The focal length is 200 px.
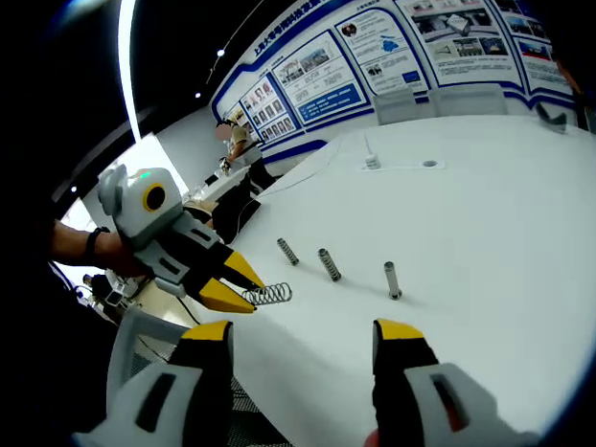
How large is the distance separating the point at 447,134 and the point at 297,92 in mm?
2522

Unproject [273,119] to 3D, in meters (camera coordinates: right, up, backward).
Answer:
(-0.427, 1.791, -3.117)

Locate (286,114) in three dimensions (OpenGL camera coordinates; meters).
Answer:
(-0.200, 1.738, -2.874)

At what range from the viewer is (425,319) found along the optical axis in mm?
172

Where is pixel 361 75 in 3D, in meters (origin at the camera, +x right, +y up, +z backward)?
(0.689, 1.657, -1.711)

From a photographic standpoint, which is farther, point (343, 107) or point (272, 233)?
point (343, 107)

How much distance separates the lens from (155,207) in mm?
156

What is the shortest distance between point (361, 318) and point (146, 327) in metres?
0.341

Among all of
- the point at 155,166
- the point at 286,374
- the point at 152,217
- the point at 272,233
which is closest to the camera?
the point at 152,217

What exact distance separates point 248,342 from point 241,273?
0.165 metres

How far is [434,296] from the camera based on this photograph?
187 millimetres

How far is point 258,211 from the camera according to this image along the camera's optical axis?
0.734 m

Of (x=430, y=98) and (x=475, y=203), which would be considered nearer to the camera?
(x=475, y=203)

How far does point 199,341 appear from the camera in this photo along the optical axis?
76 mm

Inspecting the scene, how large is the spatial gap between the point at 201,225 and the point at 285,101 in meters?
3.115

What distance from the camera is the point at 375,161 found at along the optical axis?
1.703 feet

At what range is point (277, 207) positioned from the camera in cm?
66.4

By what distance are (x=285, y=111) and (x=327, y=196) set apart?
2867mm

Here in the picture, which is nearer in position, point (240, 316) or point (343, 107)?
point (240, 316)

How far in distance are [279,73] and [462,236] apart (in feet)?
10.195

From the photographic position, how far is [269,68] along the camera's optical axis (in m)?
2.355

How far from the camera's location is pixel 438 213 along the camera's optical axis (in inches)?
11.22

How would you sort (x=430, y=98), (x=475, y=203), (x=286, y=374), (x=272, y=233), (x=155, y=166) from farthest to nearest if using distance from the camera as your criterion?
(x=155, y=166) > (x=430, y=98) > (x=272, y=233) > (x=475, y=203) > (x=286, y=374)
